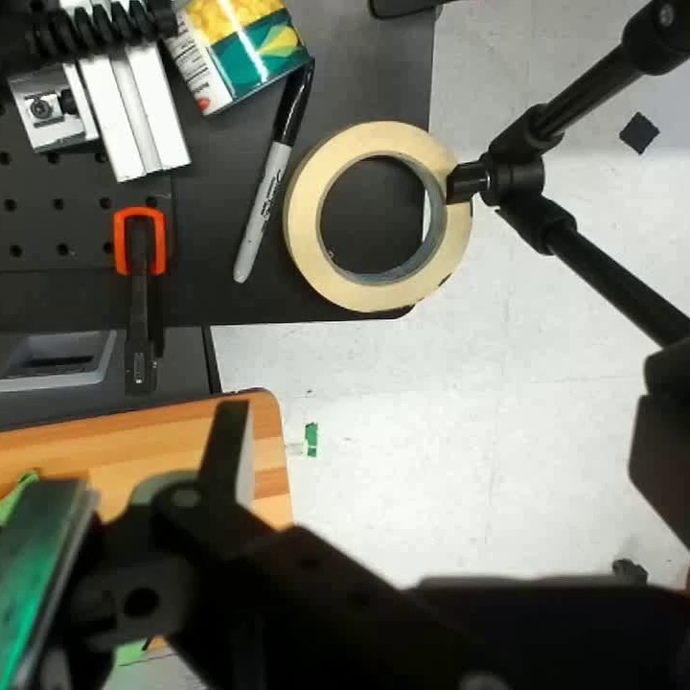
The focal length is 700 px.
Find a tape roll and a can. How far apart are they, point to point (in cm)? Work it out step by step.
Tape roll: pixel (305, 216), depth ~ 39.4 cm
Can: pixel (245, 49), depth ~ 34.5 cm
Difference across the image ~ 7.8 cm
Depth difference = 39.4 - 34.5 = 4.9 cm
Distance = sqrt(difference across the image**2 + depth difference**2) = sqrt(7.8**2 + 4.9**2) = 9.2 cm
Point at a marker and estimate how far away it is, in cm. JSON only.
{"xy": [265, 205], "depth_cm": 39.4}
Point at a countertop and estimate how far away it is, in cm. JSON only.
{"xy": [130, 451], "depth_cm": 61.9}
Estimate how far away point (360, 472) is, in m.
1.245
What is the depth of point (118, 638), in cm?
11.3
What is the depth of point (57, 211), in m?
0.378
